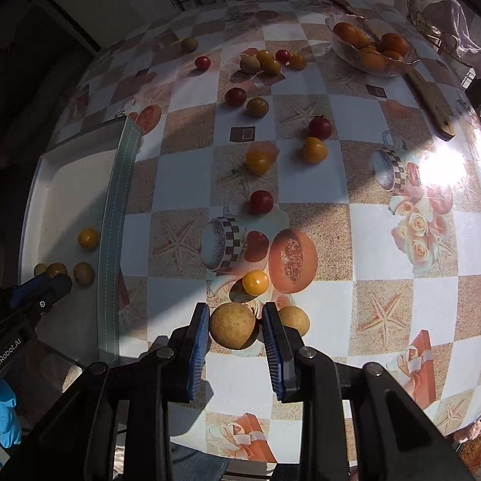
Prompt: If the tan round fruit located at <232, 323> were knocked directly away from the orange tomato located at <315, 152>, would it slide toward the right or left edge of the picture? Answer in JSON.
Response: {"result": "left"}

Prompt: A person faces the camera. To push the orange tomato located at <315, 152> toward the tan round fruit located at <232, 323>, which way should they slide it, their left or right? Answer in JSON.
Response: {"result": "right"}

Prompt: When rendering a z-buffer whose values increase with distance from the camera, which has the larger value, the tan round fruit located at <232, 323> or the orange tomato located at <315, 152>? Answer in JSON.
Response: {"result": "the orange tomato"}

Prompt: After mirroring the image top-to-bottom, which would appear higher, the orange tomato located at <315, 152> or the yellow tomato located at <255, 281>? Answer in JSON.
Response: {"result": "the yellow tomato"}

